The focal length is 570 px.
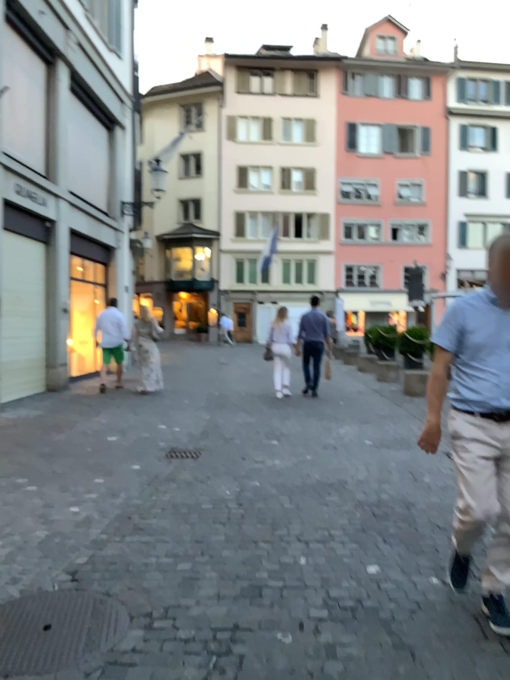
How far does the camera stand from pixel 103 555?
3.24 m

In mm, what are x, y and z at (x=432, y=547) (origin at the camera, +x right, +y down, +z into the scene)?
(1039, 1246, 3295)

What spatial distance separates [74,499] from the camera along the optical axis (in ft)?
13.8

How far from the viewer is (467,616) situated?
2.52 m

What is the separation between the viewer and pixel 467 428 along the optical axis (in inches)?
100

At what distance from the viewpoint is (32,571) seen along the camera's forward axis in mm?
3051

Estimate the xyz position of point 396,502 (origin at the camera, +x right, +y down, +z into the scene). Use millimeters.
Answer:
(1026, 1226, 4105)

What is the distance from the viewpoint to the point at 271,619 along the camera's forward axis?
8.19 feet

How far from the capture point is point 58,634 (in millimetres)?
2441

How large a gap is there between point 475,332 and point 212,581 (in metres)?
1.77

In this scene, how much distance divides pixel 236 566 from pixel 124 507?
4.18 ft

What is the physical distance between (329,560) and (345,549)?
0.18 metres

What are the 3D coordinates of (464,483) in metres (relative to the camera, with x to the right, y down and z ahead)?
(0.93, 0.67, 2.52)

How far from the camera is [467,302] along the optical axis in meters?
2.62

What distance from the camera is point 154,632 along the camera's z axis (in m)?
2.43
